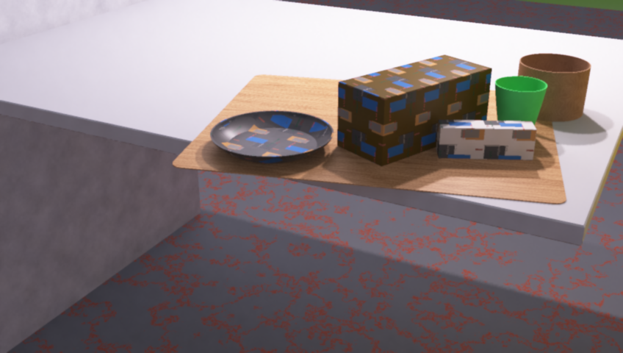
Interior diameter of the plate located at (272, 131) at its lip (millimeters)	175 mm
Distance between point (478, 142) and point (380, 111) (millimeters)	153 mm
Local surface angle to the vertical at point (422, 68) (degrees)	90°
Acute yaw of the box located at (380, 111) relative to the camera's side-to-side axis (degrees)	39°
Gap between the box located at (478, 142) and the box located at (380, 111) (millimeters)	5 mm
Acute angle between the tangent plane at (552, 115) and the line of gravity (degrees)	2°
